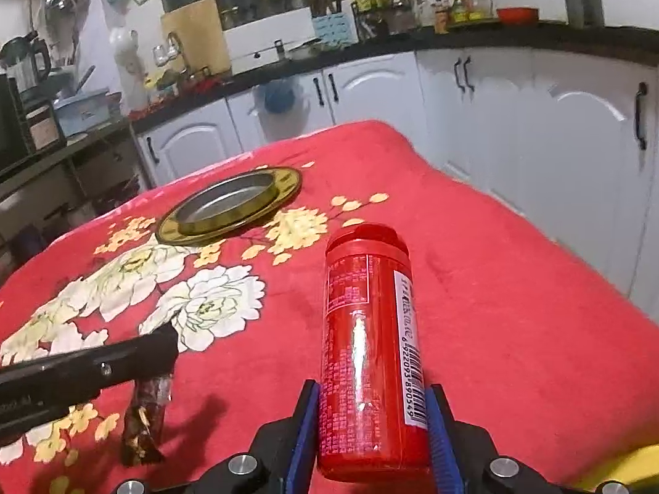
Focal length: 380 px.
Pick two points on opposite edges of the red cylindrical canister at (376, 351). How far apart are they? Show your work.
Physical size ≈ 3.1 cm
Edge pixels: (323, 351), (419, 351)
Size in pixels = 419 − 323 = 96 px
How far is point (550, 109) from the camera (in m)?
0.750
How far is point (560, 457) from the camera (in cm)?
14.8
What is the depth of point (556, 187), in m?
0.855
